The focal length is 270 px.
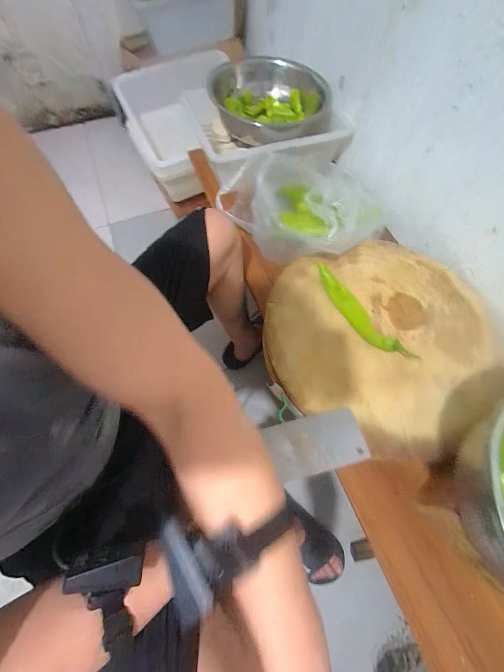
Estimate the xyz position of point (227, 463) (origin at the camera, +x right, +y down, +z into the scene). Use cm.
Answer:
(-2.0, 10.4, 21.8)

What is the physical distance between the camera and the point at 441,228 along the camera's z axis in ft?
2.020

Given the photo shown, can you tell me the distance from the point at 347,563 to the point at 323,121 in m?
1.150

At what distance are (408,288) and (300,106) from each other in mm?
642

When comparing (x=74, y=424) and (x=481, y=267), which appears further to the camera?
(x=481, y=267)

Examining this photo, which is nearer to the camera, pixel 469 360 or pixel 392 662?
pixel 469 360

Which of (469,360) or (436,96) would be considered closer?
(469,360)

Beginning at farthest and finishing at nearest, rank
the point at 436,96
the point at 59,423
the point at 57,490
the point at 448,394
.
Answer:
the point at 436,96 > the point at 448,394 > the point at 57,490 > the point at 59,423

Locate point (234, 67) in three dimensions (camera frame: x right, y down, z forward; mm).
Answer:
(-46, -694, 692)

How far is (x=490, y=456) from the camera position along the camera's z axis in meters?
0.317

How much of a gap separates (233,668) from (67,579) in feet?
0.701

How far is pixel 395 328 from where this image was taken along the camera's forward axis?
1.750 ft

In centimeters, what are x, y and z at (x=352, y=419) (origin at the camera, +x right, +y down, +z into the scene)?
(16.9, 14.0, 44.9)

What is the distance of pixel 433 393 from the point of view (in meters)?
0.477

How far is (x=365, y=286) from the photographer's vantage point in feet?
1.871

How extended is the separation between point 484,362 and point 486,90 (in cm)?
47.7

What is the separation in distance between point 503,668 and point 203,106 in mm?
1240

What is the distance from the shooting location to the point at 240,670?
0.974 ft

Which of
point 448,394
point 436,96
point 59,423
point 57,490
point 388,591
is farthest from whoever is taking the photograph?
point 388,591

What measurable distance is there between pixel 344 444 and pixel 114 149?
1517 mm

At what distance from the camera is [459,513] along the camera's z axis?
1.238 ft

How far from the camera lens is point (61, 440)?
0.276 metres

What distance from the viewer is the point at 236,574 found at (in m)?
0.194
